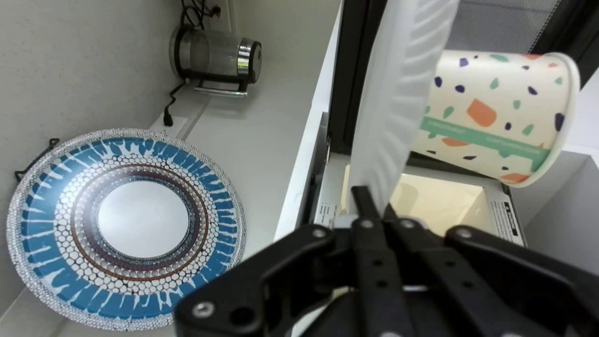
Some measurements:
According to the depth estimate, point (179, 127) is 100.9 cm from the camera.
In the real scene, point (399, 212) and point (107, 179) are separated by 57.9 cm, point to point.
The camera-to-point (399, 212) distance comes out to 56.3 cm.
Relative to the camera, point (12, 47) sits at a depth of 55.3 cm.
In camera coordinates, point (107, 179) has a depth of 70.4 cm.
